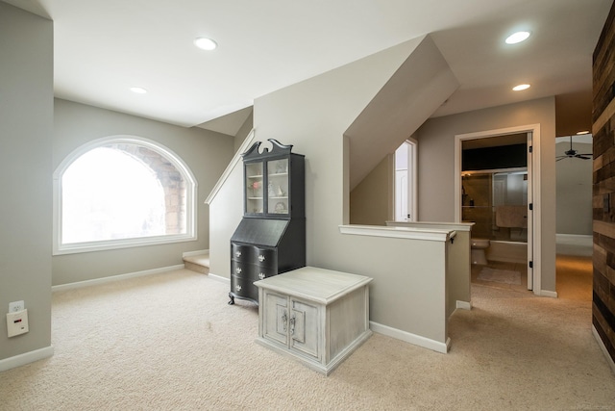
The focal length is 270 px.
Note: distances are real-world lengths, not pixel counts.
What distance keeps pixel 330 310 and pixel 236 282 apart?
4.80 ft

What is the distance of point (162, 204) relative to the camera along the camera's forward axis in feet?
15.6

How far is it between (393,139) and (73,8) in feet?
10.6

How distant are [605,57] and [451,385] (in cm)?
262

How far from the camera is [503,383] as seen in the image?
1697mm

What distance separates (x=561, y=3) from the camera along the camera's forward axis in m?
1.88

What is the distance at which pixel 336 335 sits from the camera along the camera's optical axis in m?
1.97

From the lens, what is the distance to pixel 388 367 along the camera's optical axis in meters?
1.88

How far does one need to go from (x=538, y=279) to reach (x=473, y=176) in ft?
7.90

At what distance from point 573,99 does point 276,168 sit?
13.1 feet

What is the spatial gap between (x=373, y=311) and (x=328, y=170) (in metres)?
1.42

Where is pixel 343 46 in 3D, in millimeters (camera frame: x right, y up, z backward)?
(321, 1411, -2395)

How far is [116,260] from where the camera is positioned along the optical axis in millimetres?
4039

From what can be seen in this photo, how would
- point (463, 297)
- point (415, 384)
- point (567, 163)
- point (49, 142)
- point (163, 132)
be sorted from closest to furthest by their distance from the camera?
point (415, 384), point (49, 142), point (463, 297), point (163, 132), point (567, 163)

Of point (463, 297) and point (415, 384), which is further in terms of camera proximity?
point (463, 297)

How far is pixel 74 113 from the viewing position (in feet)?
12.0

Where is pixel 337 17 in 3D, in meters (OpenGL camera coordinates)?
(0.23, 1.41, -2.03)

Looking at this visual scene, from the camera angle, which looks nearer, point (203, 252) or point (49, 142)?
point (49, 142)

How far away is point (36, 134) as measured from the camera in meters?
1.99

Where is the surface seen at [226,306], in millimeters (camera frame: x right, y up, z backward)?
(-905, -1125, -3000)

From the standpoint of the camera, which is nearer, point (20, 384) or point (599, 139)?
point (20, 384)

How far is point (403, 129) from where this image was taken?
3.35 m

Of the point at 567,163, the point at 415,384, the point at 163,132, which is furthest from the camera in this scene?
the point at 567,163
